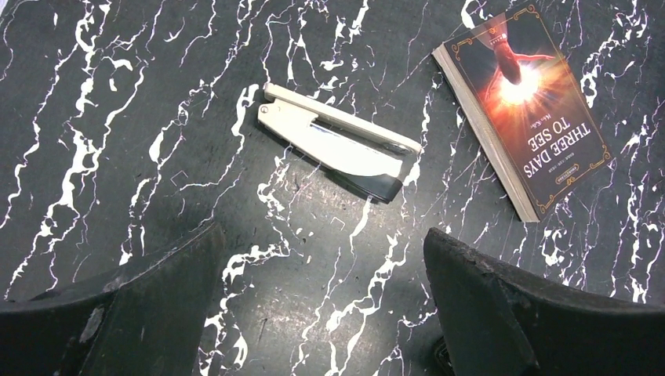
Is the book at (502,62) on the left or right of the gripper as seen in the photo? right
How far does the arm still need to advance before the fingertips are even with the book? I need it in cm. 25.5 cm
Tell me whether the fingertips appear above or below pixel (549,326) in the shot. above
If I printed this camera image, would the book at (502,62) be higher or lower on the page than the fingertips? higher
